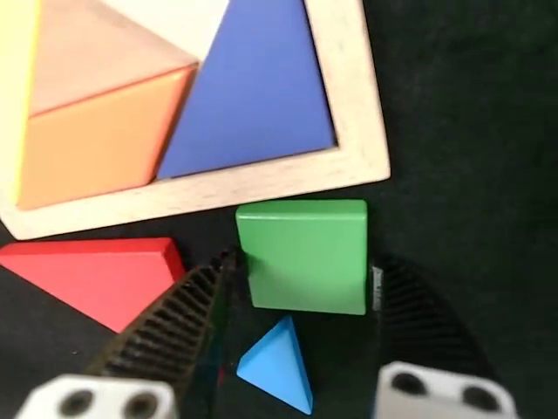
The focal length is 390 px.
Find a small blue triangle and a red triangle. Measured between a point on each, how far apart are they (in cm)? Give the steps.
Small blue triangle: pixel (279, 362), depth ~ 15.6 cm
Red triangle: pixel (96, 275), depth ~ 14.7 cm
Gap in the image plane ~ 7.6 cm
Depth gap = 15.6 - 14.7 = 0.9 cm
Straight-line distance = sqrt(gap in the image plane**2 + depth gap**2) = sqrt(7.6**2 + 0.9**2) = 7.7 cm
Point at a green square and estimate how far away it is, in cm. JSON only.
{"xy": [305, 253], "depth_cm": 12.4}
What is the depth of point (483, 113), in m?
0.096
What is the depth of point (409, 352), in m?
0.087
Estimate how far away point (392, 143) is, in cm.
10.4
